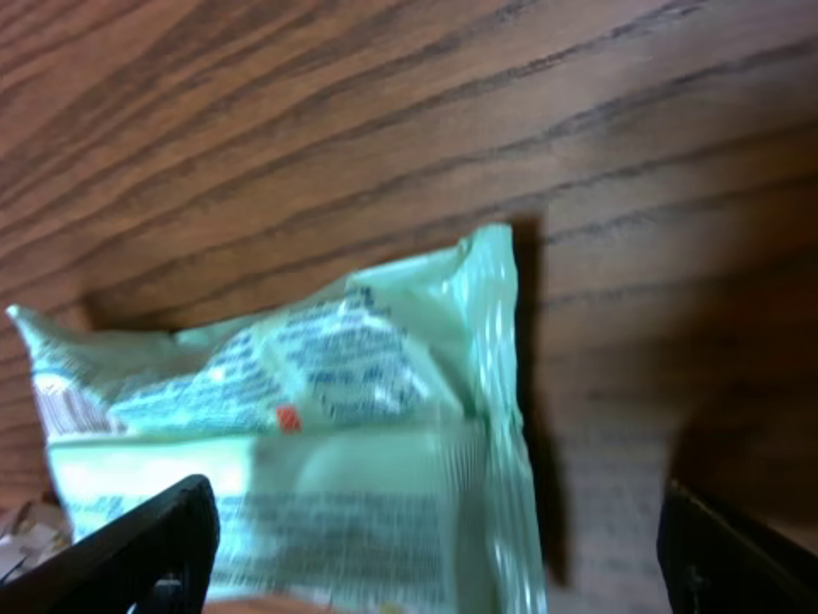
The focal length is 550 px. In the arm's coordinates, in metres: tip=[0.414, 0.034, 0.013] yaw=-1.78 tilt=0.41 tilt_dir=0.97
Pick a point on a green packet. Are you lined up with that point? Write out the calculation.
Green packet: at (331, 399)
Going straight down, the gripper lands at: (433, 507)
Offset right in the picture: about -0.021 m
Offset up in the picture: about 0.015 m
Picture right, in the arm's axes = (cos(yaw), sin(yaw)) = (cos(-1.78), sin(-1.78)) = (-0.208, -0.978)
Picture up, in the arm's axes = (-sin(yaw), cos(yaw)) = (0.978, -0.208)
Move = offset right * picture right + offset up * picture up = -0.021 * (-0.208, -0.978) + 0.015 * (0.978, -0.208) = (0.019, 0.017) m
New position = tip + move = (0.414, 0.034) + (0.019, 0.017) = (0.433, 0.051) m
Length of the move = sqrt(0.019^2 + 0.017^2) = 0.025 m
Lined up (within 0.02 m)? 0.025 >= 0.02, so no
